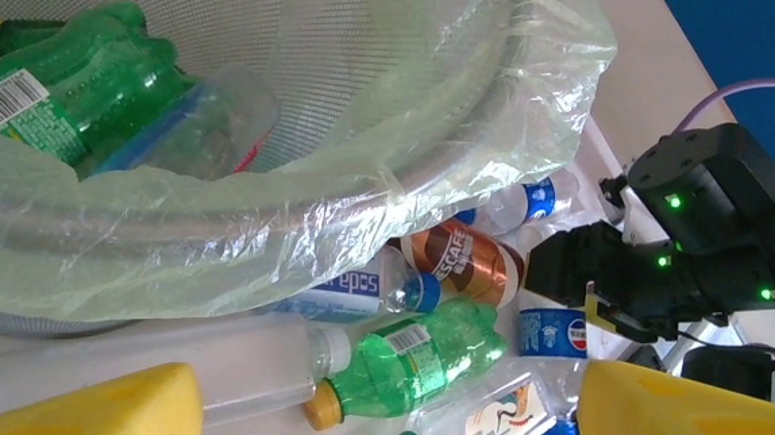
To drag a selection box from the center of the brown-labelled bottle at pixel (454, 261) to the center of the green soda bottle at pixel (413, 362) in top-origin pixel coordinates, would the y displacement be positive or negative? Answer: positive
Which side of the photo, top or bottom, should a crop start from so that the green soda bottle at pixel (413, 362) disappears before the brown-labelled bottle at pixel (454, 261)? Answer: bottom
